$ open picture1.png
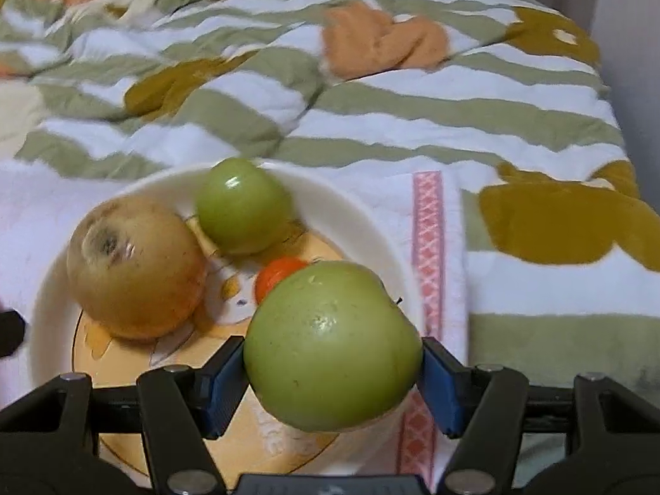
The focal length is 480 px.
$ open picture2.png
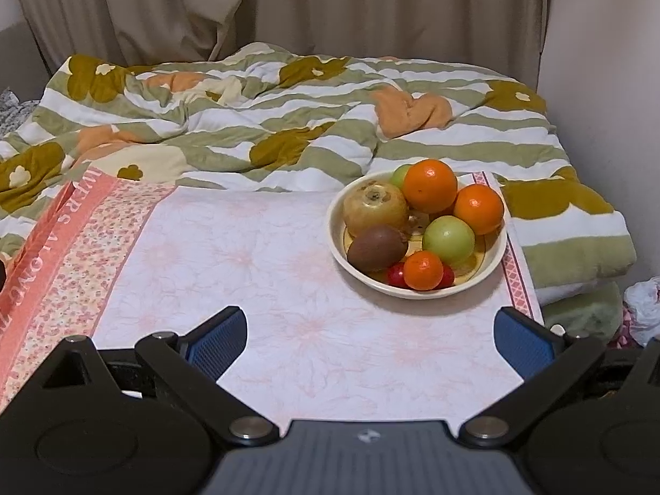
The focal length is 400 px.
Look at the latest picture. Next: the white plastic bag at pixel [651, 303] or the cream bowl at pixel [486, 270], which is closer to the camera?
The closer one is the cream bowl.
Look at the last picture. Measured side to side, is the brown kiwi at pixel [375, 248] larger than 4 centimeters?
Yes.
